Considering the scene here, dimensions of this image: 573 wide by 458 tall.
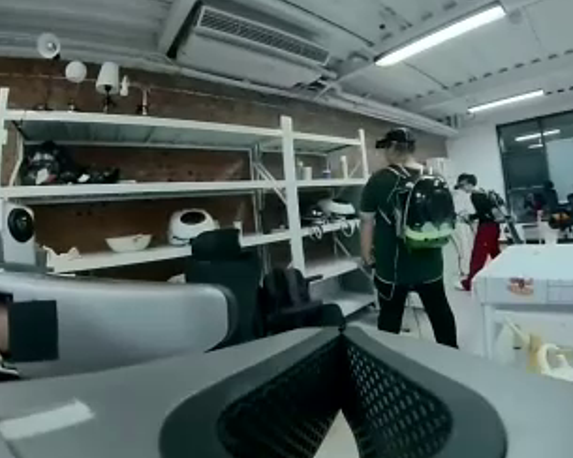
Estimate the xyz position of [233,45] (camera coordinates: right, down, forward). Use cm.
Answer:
(-47.0, -142.5, 198.9)

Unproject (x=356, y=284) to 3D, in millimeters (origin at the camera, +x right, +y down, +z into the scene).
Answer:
(765, 636, 3111)

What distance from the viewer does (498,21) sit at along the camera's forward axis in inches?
69.94

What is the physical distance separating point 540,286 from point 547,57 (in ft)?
11.45

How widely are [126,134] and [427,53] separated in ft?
10.25

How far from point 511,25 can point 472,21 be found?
1051 mm

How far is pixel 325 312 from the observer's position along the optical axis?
191.1 centimetres

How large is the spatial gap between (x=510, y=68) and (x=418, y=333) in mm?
3635

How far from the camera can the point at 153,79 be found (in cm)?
223.4

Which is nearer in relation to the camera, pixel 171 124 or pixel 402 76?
pixel 171 124

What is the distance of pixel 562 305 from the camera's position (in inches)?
35.78

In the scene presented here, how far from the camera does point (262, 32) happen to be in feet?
6.46

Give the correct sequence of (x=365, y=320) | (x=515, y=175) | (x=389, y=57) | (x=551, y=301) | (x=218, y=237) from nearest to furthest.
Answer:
(x=551, y=301), (x=218, y=237), (x=389, y=57), (x=365, y=320), (x=515, y=175)

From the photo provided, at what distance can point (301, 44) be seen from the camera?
2.14 m

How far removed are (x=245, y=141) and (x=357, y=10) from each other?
1.53m

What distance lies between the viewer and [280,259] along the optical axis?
2.78 m

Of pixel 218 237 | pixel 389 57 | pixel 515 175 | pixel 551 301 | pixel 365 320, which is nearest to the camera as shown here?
pixel 551 301

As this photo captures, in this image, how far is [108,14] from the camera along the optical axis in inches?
70.71

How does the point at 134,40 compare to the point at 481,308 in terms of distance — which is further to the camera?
the point at 134,40

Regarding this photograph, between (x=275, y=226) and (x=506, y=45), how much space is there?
3.31m

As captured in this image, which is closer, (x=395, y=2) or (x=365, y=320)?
(x=395, y=2)

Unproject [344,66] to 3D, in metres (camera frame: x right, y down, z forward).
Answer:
(0.605, -1.830, 2.809)

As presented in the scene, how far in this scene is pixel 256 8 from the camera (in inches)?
76.08
